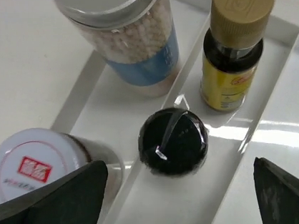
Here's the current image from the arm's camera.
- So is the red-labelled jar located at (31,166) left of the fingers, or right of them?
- Left
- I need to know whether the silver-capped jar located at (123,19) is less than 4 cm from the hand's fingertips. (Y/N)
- N
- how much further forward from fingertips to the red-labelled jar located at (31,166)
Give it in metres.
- About 0.014 m
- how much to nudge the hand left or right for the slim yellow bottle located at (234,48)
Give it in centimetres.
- Right 2.9 cm
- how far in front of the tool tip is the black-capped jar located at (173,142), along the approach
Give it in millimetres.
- About 17 mm
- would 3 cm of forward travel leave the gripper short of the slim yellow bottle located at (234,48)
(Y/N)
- Y
